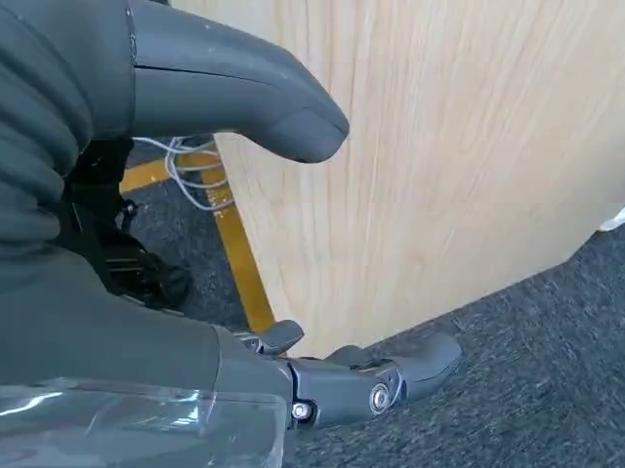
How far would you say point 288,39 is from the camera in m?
0.187

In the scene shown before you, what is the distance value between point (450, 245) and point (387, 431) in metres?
0.283

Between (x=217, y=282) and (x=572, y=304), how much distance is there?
1.803 ft

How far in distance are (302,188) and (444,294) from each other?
338mm

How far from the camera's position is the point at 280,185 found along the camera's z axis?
263 mm

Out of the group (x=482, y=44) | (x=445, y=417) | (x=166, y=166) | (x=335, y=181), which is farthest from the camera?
(x=166, y=166)

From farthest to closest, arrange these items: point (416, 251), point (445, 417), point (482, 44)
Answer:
1. point (445, 417)
2. point (416, 251)
3. point (482, 44)

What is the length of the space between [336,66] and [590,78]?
19.5 centimetres

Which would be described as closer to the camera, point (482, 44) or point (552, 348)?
point (482, 44)

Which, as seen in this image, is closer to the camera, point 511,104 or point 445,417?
point 511,104

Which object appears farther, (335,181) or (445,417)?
(445,417)

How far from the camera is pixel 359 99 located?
0.744 feet

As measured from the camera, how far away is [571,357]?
553 mm

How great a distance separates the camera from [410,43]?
0.207 metres

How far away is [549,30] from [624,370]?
1.705 ft

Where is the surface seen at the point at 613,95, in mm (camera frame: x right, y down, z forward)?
(229, -106, 300)

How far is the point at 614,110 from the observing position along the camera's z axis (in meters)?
0.319

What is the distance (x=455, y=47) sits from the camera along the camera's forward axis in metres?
0.218

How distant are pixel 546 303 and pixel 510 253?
16.2cm

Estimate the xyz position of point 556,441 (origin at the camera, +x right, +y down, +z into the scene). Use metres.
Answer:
(0.309, 0.264, 0.504)

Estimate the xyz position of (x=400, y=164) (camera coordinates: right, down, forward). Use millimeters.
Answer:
(61, -48, 285)

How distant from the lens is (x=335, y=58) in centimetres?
20.2

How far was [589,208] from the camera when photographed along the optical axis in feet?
1.551
